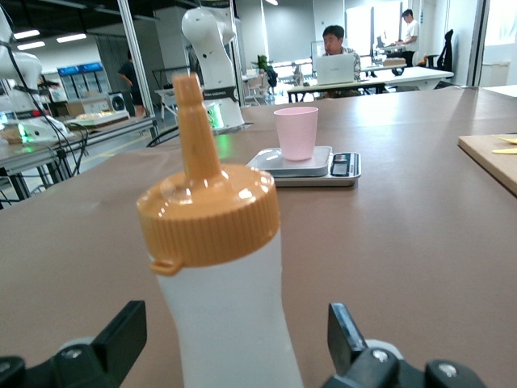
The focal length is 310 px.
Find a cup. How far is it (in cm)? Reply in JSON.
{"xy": [296, 123], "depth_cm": 51.5}
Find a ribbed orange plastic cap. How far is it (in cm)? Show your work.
Location: (212, 213)
Opposite edges: (177, 77), (221, 263)
Span in the image = sqrt((221 - 177)^2 + (263 - 77)^2) = 191 px
True span: about 6.2 cm
Distance from the camera = focal length * true span / span in the image = 310 * 6.2 / 191 = 10.1 cm
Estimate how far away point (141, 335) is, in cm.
14.5
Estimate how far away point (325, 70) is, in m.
2.65
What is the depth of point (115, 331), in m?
0.12
